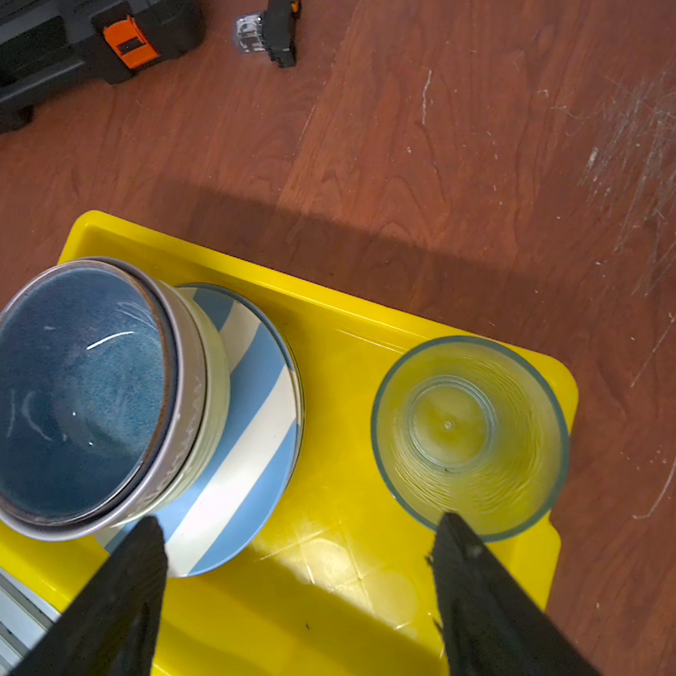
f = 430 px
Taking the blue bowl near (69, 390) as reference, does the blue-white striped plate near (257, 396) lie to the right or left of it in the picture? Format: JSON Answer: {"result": "right"}
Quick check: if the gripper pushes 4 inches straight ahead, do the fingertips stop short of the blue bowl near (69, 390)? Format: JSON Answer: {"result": true}
